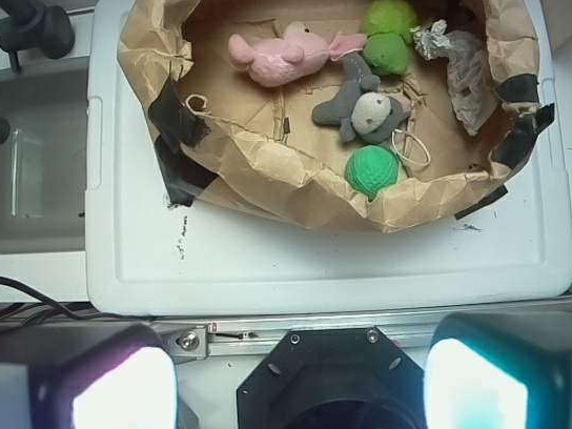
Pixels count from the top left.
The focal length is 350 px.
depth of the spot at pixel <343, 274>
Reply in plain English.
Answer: The spot at pixel <343, 274> lies at roughly 28.9cm from the camera.
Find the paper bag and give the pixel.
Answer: <284, 176>
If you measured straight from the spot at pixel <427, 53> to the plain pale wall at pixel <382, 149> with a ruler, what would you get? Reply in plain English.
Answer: This photo doesn't show any plain pale wall.
